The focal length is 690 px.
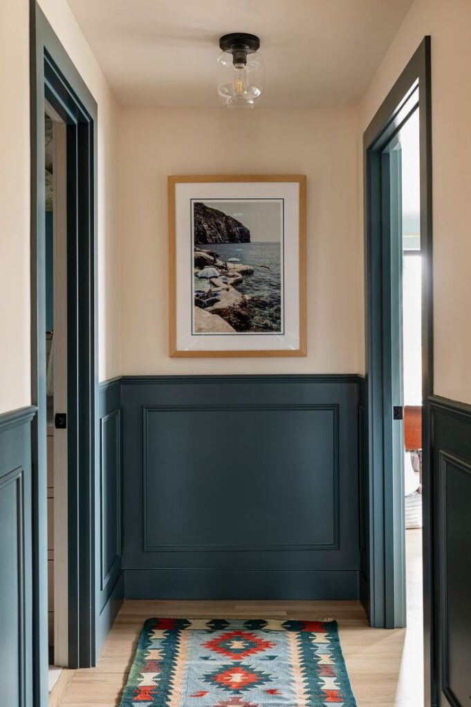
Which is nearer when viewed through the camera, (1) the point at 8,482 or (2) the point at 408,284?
(1) the point at 8,482

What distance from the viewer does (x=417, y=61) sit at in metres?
2.29

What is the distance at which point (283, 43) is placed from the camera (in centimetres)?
273

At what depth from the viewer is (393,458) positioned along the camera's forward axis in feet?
10.3

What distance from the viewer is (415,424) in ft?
19.9

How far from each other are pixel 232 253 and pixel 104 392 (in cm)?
97

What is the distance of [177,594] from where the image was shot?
350 centimetres

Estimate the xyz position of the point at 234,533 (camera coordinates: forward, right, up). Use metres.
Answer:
(3.50, 0.00, -0.91)

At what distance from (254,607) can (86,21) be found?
8.79 ft

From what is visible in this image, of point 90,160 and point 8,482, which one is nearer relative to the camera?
point 8,482

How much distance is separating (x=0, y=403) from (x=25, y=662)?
759 millimetres

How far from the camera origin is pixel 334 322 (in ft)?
11.5

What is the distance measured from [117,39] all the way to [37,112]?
0.91 meters

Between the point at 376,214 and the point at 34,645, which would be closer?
the point at 34,645

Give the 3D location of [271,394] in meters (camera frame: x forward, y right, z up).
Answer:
(3.49, 0.18, -0.21)

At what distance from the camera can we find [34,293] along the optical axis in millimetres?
1985

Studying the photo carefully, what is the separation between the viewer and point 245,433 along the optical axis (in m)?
3.50

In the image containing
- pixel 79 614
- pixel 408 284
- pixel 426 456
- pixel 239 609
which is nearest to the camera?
pixel 426 456

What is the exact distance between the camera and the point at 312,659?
9.23 ft

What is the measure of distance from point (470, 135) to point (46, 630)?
1.85 metres

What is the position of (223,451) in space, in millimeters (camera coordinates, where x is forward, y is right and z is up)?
(3494, -59, -492)

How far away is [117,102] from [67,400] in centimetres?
156

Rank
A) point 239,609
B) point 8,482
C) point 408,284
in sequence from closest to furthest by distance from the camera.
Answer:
point 8,482
point 239,609
point 408,284
